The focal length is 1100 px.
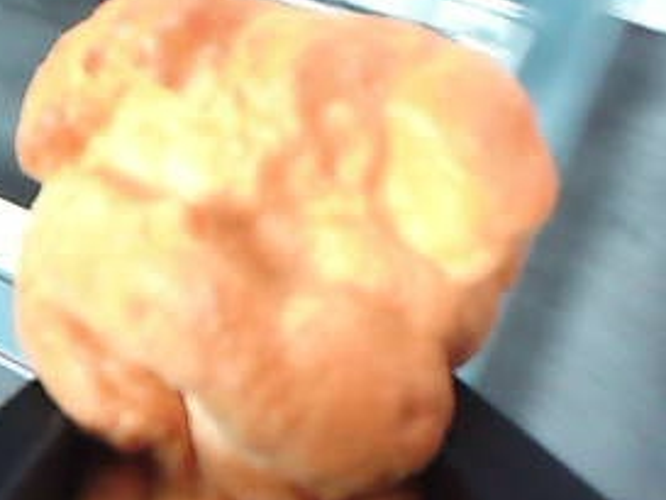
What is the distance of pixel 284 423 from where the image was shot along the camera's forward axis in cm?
9.0

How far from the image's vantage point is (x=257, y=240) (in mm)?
94

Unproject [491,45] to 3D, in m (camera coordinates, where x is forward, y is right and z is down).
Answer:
(0.336, 0.048, -0.062)

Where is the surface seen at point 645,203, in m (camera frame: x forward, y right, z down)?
(0.321, 0.088, -0.014)

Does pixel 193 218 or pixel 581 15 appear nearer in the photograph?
pixel 193 218

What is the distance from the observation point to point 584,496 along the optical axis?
92 mm

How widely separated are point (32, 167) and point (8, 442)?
0.025 metres

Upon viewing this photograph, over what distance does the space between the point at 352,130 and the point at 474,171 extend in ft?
0.036

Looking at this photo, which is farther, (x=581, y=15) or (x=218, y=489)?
(x=581, y=15)

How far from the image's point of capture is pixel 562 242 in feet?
1.056

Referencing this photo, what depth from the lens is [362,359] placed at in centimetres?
9.1

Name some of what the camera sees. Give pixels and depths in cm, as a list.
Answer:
- bread (281,225): 9.5 cm

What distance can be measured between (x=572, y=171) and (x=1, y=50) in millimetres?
205

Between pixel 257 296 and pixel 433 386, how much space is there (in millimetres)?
17

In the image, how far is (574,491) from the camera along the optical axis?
9.2 centimetres

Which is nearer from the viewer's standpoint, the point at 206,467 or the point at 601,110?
the point at 206,467

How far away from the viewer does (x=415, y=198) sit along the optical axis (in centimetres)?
9.7

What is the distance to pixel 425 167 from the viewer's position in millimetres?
97
